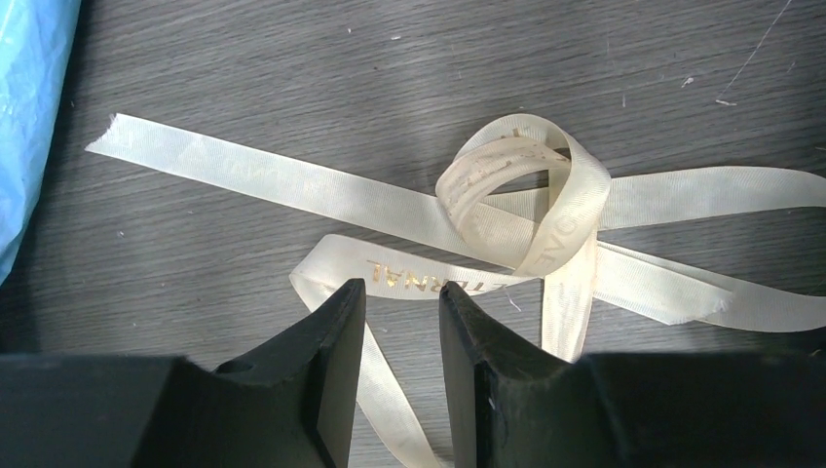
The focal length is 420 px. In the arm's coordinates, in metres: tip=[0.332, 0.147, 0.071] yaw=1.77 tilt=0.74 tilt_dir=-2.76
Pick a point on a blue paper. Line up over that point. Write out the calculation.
Blue paper: at (38, 23)
Going straight down, the gripper lands at: (419, 258)
Error right in the picture: about -0.163 m
Error up in the picture: about 0.104 m
Picture right, in the arm's axes = (cos(yaw), sin(yaw)) = (cos(1.77), sin(1.77)) = (-0.198, 0.980)
Picture up, in the arm's axes = (-sin(yaw), cos(yaw)) = (-0.980, -0.198)
Move = error right * picture right + error up * picture up = -0.163 * (-0.198, 0.980) + 0.104 * (-0.980, -0.198) = (-0.070, -0.180) m
Target = tip + move = (0.332, 0.147) + (-0.070, -0.180) = (0.262, -0.033) m
Length of the move = sqrt((-0.070)^2 + (-0.180)^2) = 0.193 m
Already lined up (within 0.02 m)? 0.193 >= 0.02, so no
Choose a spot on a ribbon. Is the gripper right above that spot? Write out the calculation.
Ribbon: at (526, 229)
Going straight down, the gripper lands at: (419, 258)
Error right in the picture: about 0.050 m
Error up in the picture: about 0.014 m
Picture right, in the arm's axes = (cos(yaw), sin(yaw)) = (cos(1.77), sin(1.77)) = (-0.198, 0.980)
Picture up, in the arm's axes = (-sin(yaw), cos(yaw)) = (-0.980, -0.198)
Move = error right * picture right + error up * picture up = 0.050 * (-0.198, 0.980) + 0.014 * (-0.980, -0.198) = (-0.024, 0.046) m
Target = tip + move = (0.332, 0.147) + (-0.024, 0.046) = (0.308, 0.193) m
Length of the move = sqrt((-0.024)^2 + 0.046^2) = 0.052 m
Lined up (within 0.02 m)? 0.052 >= 0.02, so no
